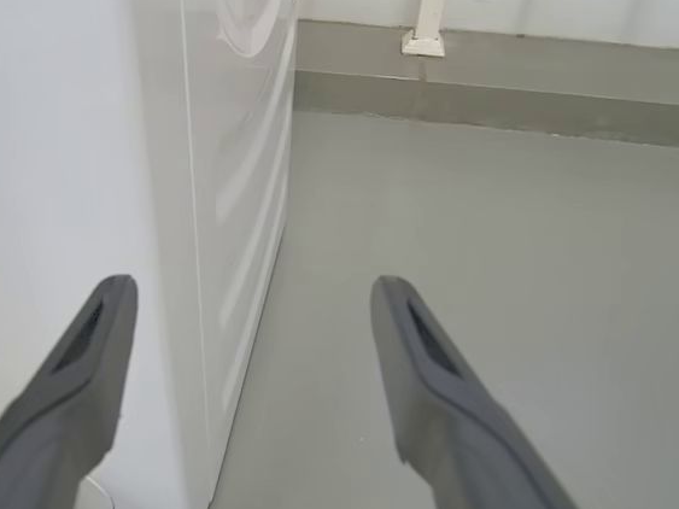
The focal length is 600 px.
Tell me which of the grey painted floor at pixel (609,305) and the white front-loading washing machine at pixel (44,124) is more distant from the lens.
the grey painted floor
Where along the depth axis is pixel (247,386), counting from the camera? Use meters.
0.577 metres
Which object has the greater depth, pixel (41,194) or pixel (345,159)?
pixel (345,159)
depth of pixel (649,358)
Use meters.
0.676 metres
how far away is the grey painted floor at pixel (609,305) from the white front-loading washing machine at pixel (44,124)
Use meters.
0.681 metres
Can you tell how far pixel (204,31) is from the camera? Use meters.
0.265 metres
